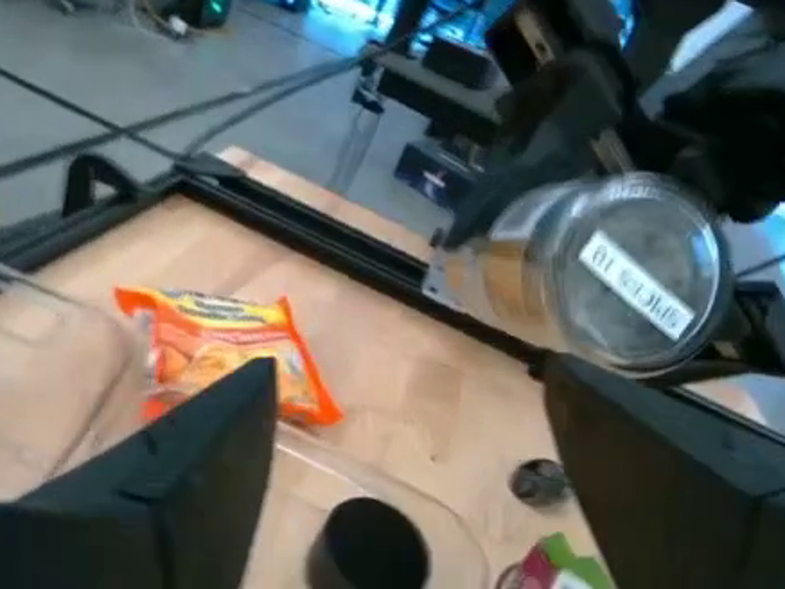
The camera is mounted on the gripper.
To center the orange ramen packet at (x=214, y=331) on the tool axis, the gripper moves 10.4 centimeters left and 11.6 centimeters down.
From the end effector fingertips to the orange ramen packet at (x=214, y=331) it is 30.0 centimeters.
